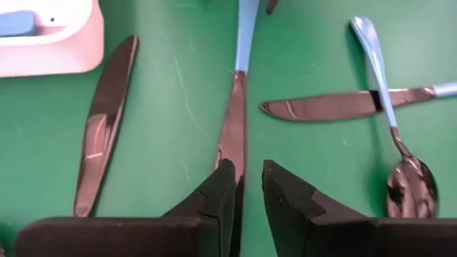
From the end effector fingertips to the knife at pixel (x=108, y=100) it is 10.5 cm.
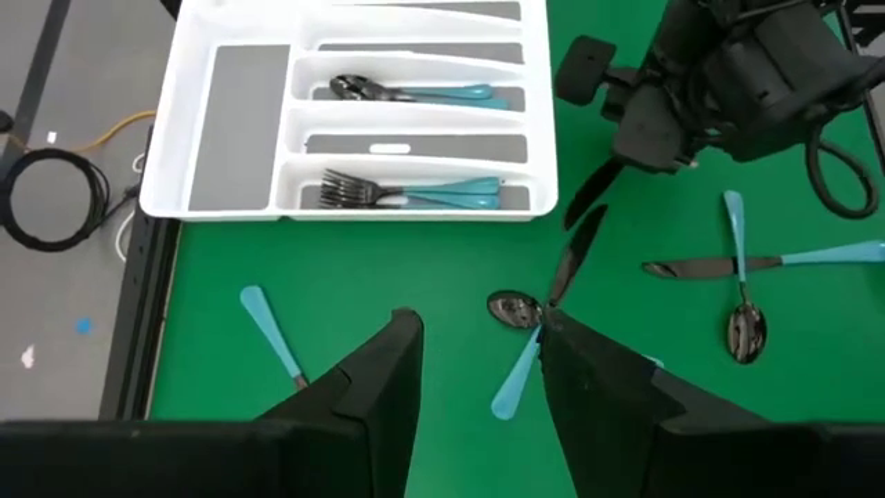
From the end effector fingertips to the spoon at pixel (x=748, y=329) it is 39.8 cm.
